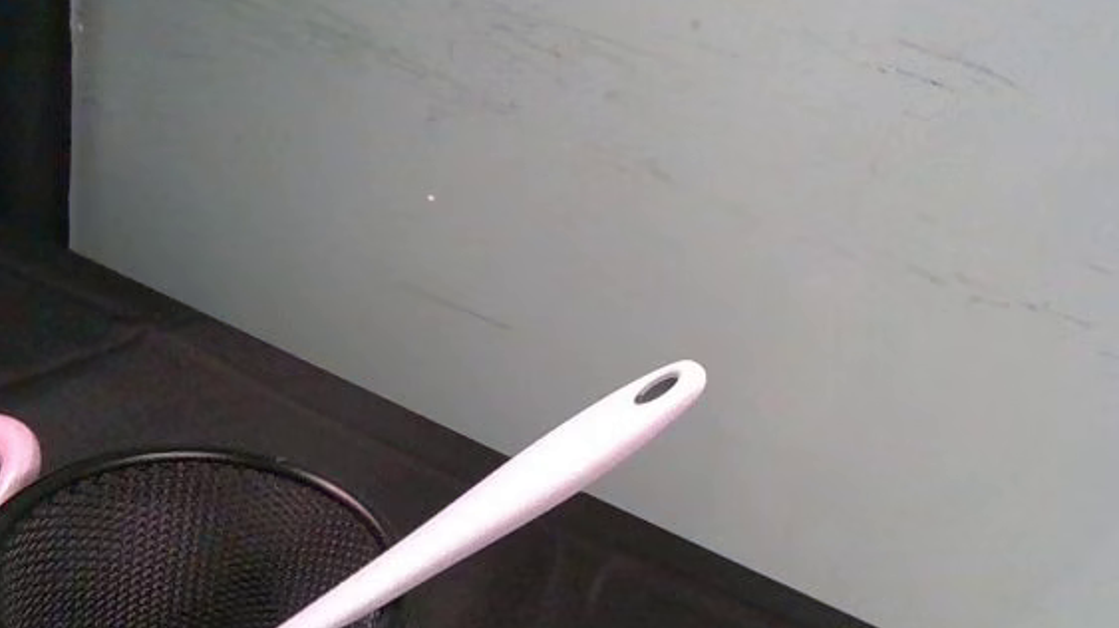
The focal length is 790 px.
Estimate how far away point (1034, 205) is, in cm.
57.1
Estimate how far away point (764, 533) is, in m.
0.752
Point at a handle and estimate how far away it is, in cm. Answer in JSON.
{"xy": [609, 432], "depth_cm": 16.2}
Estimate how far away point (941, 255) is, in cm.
60.6
